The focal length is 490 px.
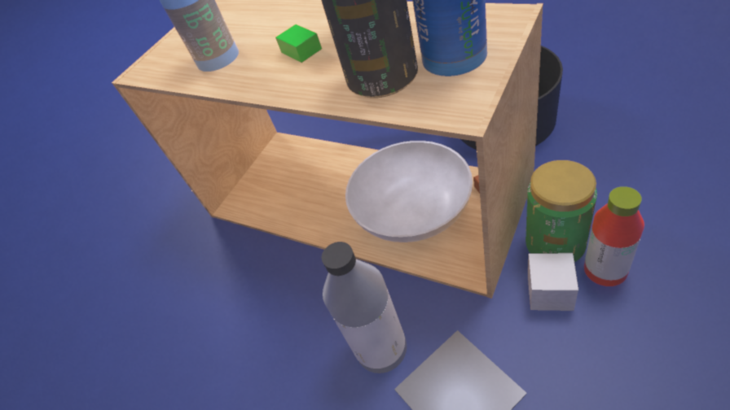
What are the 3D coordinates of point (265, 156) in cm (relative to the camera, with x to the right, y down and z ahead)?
(-18.2, -8.8, 88.4)

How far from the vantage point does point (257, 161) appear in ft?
2.89

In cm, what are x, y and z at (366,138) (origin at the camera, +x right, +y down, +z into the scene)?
(0.2, -11.8, 86.3)

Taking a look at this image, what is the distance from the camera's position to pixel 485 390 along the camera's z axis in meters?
0.54

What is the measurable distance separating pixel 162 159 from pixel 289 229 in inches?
14.63

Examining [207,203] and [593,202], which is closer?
[593,202]

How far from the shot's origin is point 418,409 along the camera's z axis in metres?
0.54

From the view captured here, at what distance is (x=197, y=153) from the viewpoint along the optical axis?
75.9cm

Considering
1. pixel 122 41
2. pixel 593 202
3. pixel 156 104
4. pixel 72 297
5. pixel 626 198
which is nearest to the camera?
pixel 626 198

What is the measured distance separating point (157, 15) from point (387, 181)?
3.448 ft

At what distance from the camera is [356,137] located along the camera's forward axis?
87.0 cm

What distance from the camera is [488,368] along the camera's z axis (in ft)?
1.82

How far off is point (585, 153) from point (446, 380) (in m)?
0.41

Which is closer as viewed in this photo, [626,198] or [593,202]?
[626,198]

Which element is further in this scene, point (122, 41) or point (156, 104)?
point (122, 41)

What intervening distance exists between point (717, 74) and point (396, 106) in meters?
0.63

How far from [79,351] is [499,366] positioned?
1.926ft

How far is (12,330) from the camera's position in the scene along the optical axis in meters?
0.76

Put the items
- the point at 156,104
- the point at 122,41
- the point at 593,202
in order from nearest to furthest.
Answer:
1. the point at 593,202
2. the point at 156,104
3. the point at 122,41

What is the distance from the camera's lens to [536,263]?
1.890 feet

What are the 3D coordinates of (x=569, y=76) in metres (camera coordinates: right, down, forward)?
(0.357, -0.226, 0.849)

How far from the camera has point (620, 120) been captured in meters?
0.76

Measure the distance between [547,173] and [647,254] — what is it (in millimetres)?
177
